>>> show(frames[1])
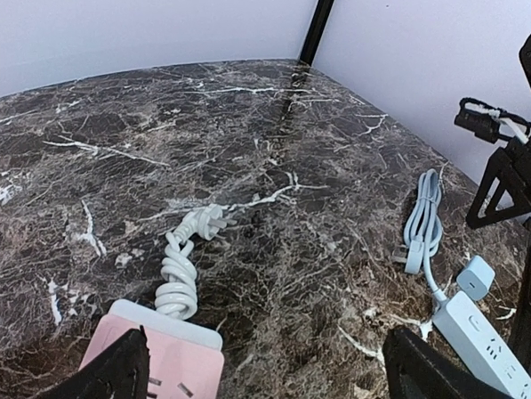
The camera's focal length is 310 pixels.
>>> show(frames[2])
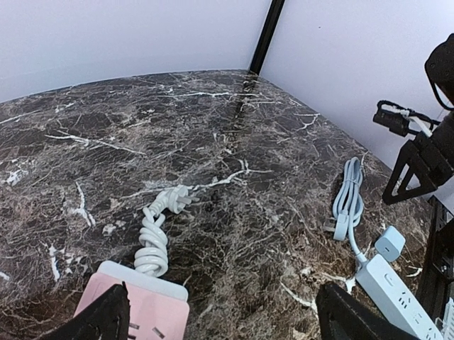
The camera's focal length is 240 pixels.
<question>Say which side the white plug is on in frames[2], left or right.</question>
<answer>right</answer>
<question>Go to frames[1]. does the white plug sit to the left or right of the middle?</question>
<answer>right</answer>
